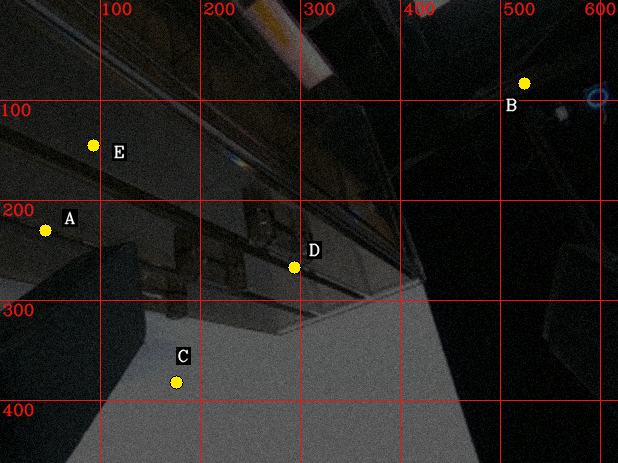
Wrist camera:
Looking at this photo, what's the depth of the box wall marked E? Measured from the camera, the box wall marked E is 0.102 m away.
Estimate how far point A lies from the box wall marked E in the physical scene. distance from the box wall marked E to point A is roughly 0.045 m
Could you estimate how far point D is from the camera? The depth of point D is 0.189 m.
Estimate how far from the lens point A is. Looking through the camera, point A is about 0.130 m away.
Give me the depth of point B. In camera coordinates, point B has a depth of 1.348 m.
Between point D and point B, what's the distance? The Euclidean distance from point D to point B measures 1.442 m.
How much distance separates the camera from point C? From where the picture was taken, point C is about 0.198 m away.
